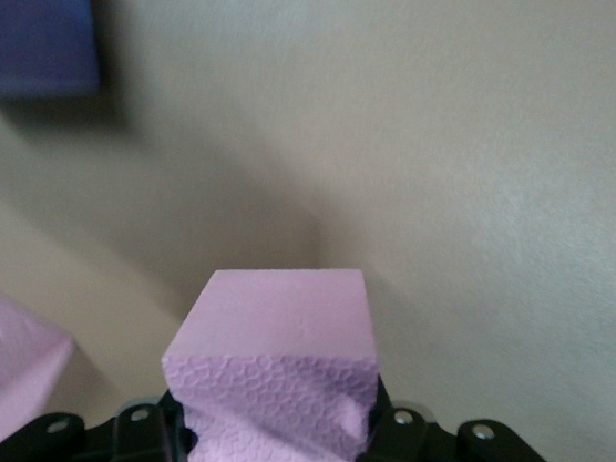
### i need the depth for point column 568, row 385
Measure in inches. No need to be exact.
I'd say 8 inches.

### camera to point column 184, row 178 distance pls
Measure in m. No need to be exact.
It's 0.20 metres away.

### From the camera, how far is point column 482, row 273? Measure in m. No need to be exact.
Approximately 0.20 metres.

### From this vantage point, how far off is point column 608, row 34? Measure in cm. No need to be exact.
It's about 16 centimetres away.

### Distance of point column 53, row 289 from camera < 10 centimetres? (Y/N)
N

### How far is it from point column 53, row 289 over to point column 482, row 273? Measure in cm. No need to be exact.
Somewhere around 21 centimetres.

